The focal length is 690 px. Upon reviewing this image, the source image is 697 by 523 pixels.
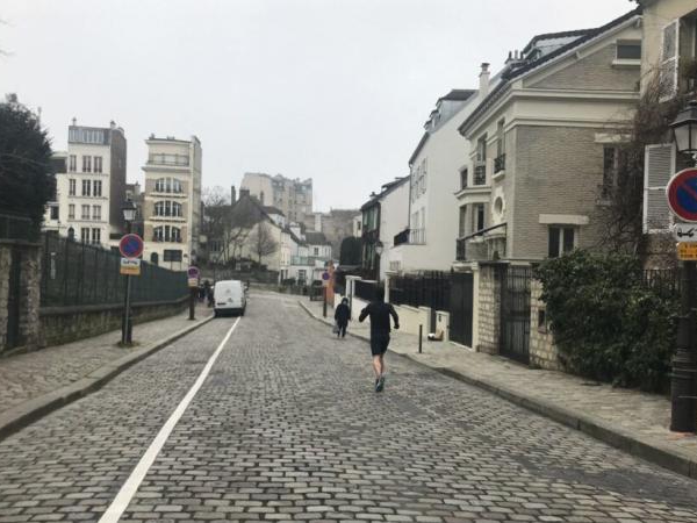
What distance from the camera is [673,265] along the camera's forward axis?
13403 mm

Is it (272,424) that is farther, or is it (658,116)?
(658,116)

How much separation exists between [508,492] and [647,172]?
1247 centimetres

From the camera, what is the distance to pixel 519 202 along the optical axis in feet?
84.4

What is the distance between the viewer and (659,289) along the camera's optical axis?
11.3m

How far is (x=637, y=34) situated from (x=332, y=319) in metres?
23.8

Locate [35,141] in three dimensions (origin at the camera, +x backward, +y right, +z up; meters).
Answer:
(-38.02, -17.38, 6.68)

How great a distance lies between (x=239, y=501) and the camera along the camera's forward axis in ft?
17.1

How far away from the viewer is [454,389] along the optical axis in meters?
12.7

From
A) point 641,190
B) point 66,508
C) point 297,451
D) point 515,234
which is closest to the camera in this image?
point 66,508

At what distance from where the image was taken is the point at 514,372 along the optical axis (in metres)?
14.5

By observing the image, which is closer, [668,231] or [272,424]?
[272,424]

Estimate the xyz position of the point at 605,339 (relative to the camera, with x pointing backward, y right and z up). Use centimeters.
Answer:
(-1241, 462, -141)

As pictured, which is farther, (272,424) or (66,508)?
(272,424)

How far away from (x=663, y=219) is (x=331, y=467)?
12440mm

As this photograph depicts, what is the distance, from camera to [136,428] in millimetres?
7995

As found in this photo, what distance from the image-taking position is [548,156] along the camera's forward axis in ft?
84.7

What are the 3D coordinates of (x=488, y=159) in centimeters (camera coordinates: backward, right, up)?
(-3023, 613, 445)

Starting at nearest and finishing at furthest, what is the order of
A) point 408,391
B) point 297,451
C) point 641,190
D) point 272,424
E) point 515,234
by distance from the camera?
point 297,451, point 272,424, point 408,391, point 641,190, point 515,234

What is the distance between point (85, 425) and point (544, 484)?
5.33m

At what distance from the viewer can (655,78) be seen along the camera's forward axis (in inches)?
646

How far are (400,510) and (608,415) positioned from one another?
17.1 feet

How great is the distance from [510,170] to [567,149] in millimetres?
2195
